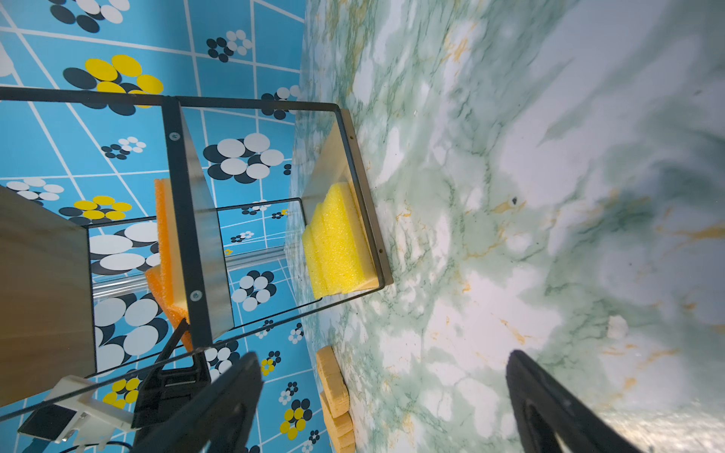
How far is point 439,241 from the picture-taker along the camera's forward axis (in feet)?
0.65

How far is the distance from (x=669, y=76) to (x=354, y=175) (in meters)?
0.24

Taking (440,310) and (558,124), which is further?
(440,310)

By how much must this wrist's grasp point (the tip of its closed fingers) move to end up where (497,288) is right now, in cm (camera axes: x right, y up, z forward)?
(7.2, 1.1, 6.4)

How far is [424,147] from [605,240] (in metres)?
0.12

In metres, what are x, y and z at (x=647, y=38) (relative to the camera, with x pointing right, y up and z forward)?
(0.093, 0.061, 0.089)

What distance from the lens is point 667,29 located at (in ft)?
0.28

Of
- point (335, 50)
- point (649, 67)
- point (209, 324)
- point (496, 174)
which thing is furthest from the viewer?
point (335, 50)

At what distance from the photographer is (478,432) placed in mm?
192

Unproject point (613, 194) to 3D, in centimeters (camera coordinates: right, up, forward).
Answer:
(9.4, 1.0, 10.3)

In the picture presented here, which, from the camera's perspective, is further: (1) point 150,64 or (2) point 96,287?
(2) point 96,287

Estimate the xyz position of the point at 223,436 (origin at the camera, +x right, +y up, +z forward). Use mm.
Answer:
(-51, -64, 80)

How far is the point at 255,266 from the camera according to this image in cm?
96.9

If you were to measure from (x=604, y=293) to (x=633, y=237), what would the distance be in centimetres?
2.7

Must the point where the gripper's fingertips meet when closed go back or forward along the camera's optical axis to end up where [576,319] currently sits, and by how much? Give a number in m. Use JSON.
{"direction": "forward", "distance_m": 0.028}

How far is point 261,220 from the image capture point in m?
0.84

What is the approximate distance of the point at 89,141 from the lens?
18.19 inches

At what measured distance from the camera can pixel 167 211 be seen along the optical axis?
23.3 cm

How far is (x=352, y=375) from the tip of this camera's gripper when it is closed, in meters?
0.41

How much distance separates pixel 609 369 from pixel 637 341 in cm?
1.9

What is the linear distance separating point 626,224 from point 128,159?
0.75 m

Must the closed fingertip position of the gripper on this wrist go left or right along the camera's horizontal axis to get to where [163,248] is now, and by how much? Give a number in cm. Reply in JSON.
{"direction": "left", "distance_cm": 19.4}

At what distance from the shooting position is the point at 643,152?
94 millimetres

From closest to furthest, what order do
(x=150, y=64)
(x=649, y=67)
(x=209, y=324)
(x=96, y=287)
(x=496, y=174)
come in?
(x=649, y=67) < (x=496, y=174) < (x=209, y=324) < (x=150, y=64) < (x=96, y=287)

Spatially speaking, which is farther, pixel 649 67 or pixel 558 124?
pixel 558 124

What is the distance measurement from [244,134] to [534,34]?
23.53 inches

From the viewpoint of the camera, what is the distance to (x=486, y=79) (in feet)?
0.47
